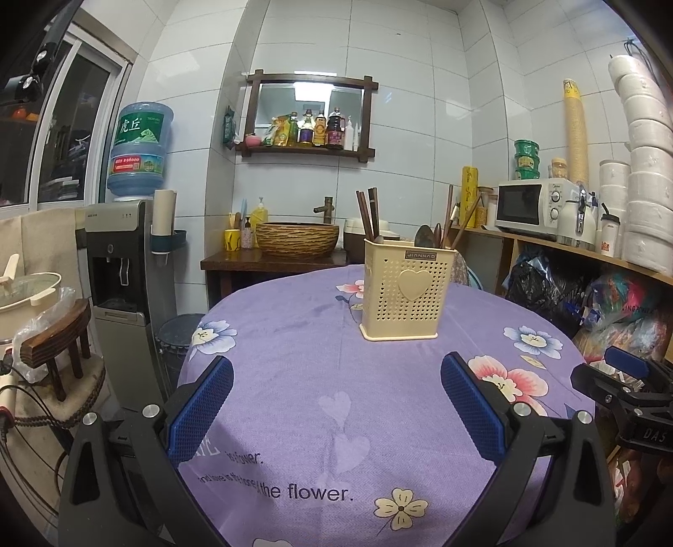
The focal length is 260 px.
1. Which side of the microwave at pixel x=529, y=205 would you tap to send it toward the middle of the picture, left or right?
(a) right (b) left
a
2. Bucketing x into two bins where bin 0 is the right half, which does the part of the microwave at pixel x=529, y=205 fall in, column 1 or column 0?
(a) column 0 (b) column 1
a
